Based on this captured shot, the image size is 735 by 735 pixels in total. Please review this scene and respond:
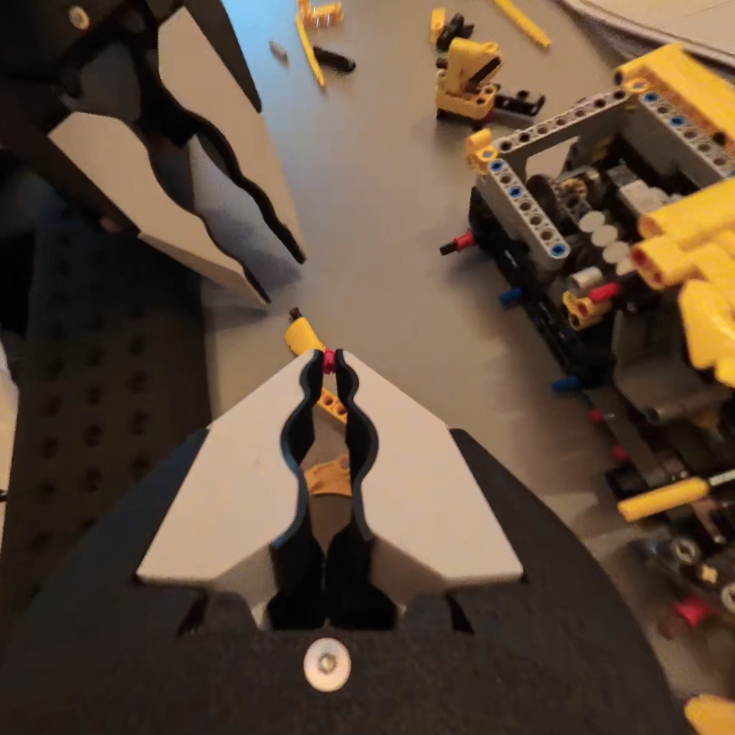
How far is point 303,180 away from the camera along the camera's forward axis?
0.247 m

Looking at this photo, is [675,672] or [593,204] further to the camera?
[593,204]

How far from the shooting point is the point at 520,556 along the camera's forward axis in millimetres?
67

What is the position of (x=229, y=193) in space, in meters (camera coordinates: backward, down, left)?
(-0.250, -0.109, 0.089)

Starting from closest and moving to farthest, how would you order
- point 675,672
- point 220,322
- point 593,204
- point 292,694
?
point 292,694 < point 675,672 < point 593,204 < point 220,322

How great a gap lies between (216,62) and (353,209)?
0.095m

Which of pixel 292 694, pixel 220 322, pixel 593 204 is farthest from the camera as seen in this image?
pixel 220 322

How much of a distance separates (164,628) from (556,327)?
0.563ft

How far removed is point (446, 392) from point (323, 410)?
5.8 cm

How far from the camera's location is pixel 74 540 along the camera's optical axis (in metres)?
0.151

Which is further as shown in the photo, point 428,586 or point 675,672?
point 675,672

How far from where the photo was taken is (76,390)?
0.593 feet

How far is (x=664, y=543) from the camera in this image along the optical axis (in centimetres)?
13.3

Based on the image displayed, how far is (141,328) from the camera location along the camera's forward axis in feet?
0.628

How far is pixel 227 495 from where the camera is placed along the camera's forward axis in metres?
0.074

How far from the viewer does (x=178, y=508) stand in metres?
0.070

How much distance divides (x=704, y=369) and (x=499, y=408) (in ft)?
0.227

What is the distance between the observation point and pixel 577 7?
263mm

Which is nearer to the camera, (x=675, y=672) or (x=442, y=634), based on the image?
(x=442, y=634)

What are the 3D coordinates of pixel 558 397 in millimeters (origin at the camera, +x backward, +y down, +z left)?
(-175, 14, -81)

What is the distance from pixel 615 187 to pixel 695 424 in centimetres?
9.2

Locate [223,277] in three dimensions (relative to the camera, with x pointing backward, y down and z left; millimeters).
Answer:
(-183, -42, 69)

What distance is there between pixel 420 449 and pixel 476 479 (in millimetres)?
14
